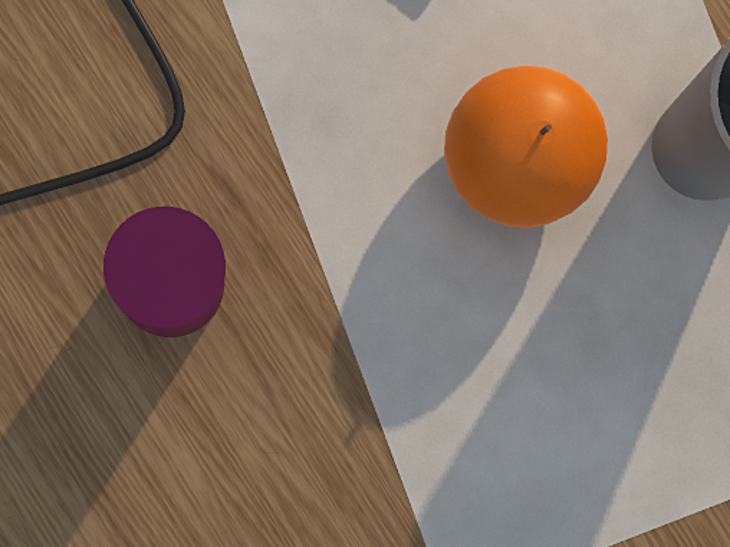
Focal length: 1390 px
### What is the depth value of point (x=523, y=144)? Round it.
Somewhere near 57 cm.

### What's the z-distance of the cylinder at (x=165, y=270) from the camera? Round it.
Approximately 54 cm.

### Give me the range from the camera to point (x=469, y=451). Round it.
Looks like 62 cm.

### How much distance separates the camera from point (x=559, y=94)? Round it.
I'd estimate 58 cm.

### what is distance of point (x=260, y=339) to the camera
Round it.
It's about 62 cm away.

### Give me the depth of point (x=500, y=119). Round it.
Estimated at 58 cm.

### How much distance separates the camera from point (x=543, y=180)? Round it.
Roughly 58 cm.

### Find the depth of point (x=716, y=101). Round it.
Looks like 54 cm.

